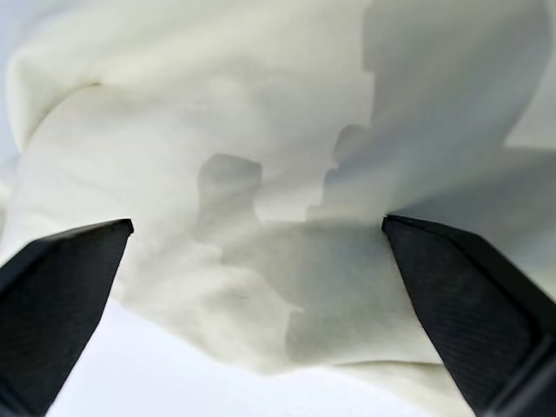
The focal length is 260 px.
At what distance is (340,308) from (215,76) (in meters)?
0.11

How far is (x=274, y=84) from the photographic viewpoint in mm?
106

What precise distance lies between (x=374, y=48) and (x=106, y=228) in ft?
0.37

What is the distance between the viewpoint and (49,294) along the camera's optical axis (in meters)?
0.06

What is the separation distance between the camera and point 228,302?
4.94 inches

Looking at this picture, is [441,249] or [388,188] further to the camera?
[388,188]

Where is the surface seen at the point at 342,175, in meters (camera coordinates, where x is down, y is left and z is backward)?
(-0.018, -0.025, -0.101)

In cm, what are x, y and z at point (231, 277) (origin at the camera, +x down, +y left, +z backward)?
(2.7, 2.2, -12.5)

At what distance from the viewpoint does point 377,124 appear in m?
0.10

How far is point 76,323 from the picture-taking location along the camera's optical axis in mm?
72

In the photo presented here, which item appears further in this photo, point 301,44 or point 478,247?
point 301,44

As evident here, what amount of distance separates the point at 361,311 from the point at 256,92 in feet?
0.32

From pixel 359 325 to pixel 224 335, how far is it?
0.07 metres

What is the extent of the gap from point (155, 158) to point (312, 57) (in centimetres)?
8.6

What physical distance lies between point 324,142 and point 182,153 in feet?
0.22

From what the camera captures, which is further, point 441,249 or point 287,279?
point 287,279

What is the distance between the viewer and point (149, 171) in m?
0.13

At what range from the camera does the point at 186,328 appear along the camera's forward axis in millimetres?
138

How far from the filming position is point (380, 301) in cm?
9.7

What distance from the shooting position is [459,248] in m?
0.06

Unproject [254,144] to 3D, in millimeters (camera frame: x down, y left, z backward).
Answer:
(-33, 10, -112)
